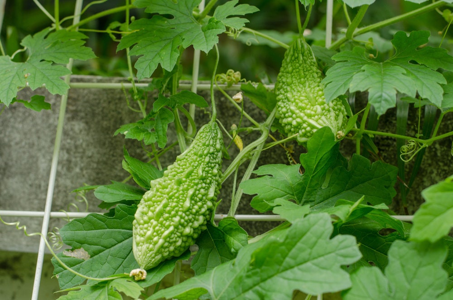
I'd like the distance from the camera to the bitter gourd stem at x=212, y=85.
Depth: 513 millimetres.

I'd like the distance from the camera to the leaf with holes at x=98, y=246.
Depth: 470 millimetres.

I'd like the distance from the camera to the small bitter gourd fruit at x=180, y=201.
Depth: 449 millimetres.

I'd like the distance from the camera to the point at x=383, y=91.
Depth: 419 millimetres.

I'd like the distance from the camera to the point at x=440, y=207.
Depth: 375 millimetres.

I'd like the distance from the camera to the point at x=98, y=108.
Depth: 618 millimetres.

